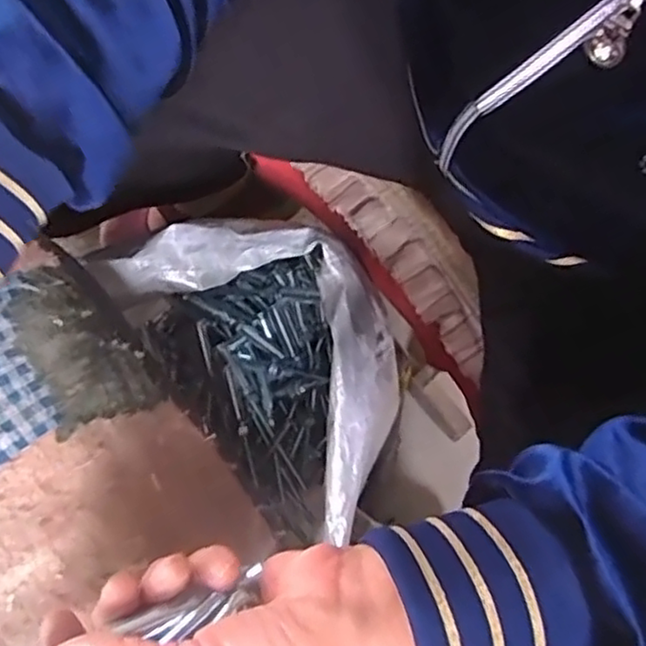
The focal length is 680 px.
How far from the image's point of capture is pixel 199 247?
48.6 centimetres

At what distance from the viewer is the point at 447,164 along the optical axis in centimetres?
39.1

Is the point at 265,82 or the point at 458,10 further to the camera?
the point at 265,82

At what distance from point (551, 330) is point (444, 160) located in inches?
4.81

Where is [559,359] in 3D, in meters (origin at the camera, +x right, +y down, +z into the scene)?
(0.142, 0.022, 0.410)

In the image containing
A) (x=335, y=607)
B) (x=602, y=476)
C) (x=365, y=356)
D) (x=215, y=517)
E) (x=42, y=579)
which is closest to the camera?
(x=335, y=607)

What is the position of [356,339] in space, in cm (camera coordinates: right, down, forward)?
(2.2, 1.1, 44.9)

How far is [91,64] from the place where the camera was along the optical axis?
0.932ft

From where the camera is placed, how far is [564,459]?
0.268 m

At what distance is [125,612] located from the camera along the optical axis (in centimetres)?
25.8

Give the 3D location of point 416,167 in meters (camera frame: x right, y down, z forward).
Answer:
(0.067, -0.111, 0.490)

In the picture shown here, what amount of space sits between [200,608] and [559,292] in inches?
10.87

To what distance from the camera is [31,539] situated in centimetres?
30.5

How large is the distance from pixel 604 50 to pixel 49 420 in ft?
0.900

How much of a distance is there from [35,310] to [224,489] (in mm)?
138

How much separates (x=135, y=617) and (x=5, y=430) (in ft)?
0.368

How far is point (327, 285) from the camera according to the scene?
1.536 ft

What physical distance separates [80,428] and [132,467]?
0.031 m

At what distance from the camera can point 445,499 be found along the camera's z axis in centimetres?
79.0

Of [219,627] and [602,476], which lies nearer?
[219,627]

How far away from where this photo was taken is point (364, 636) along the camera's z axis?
0.228m

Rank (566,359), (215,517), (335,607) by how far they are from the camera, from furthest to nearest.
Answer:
(566,359), (215,517), (335,607)
